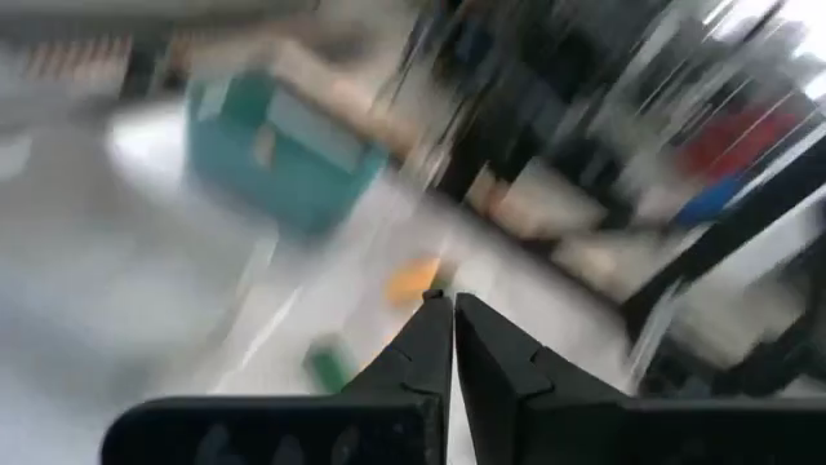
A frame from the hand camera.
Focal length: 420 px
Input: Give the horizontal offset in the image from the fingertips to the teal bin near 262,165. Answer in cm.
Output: left 17.3 cm
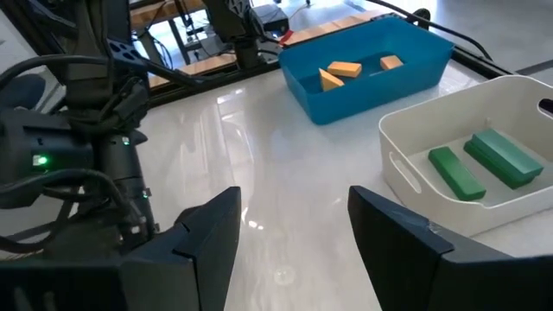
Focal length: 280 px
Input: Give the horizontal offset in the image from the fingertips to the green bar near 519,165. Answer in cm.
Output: right 25.6 cm
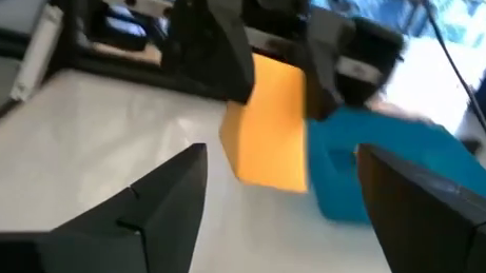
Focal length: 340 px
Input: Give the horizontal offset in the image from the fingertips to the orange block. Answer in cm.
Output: left 0.8 cm
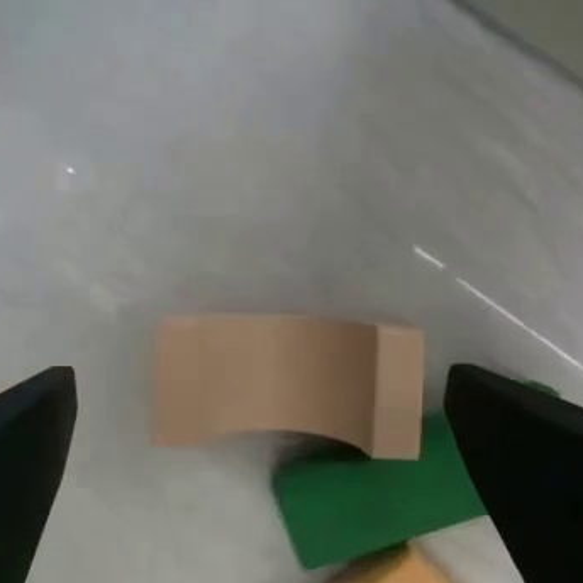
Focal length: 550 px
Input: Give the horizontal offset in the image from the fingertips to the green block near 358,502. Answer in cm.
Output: right 2.4 cm
